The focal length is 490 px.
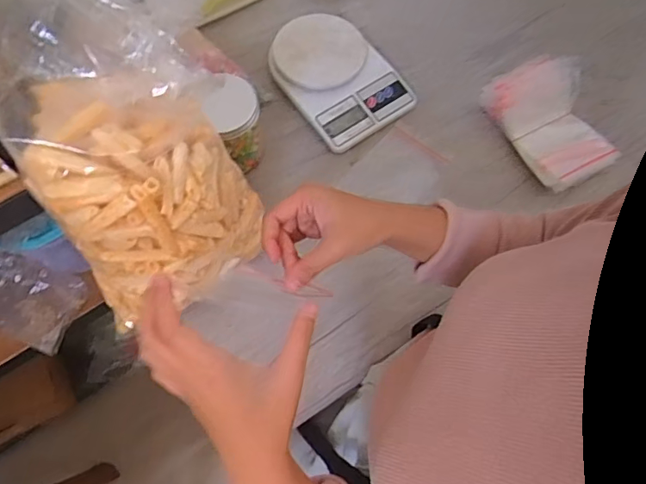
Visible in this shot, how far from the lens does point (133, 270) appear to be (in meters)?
0.497

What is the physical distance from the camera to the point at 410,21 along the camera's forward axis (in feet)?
2.651

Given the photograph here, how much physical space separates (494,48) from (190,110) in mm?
555

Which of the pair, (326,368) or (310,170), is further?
(310,170)

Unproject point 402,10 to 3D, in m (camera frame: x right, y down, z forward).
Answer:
(0.133, -0.385, 0.811)

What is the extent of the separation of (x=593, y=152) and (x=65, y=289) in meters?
0.886

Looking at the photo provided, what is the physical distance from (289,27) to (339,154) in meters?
0.212

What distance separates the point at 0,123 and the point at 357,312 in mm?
411

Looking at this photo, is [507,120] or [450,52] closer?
[507,120]

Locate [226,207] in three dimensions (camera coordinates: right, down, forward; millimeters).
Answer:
(-102, -36, 514)

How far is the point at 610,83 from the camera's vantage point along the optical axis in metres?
0.730

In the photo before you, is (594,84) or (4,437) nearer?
(594,84)

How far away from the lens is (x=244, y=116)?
58.6 centimetres

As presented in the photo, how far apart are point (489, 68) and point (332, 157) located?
12.21 inches

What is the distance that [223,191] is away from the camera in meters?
0.511

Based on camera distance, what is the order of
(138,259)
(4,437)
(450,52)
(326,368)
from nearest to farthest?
(138,259) → (326,368) → (450,52) → (4,437)

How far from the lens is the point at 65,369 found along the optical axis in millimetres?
1127

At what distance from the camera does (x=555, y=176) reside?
2.161 ft

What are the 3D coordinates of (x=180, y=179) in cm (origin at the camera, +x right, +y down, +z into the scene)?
(-13.3, -5.8, 45.5)

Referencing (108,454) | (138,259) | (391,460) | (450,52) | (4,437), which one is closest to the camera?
(391,460)

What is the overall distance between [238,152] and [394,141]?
22.0 cm

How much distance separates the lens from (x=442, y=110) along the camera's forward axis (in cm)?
74.0

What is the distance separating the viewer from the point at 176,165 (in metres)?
0.447
